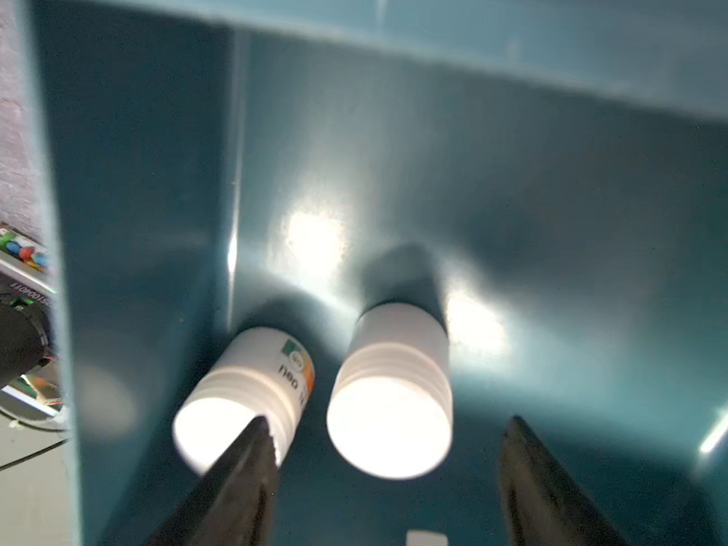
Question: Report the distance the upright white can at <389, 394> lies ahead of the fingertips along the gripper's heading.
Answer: 0.010 meters

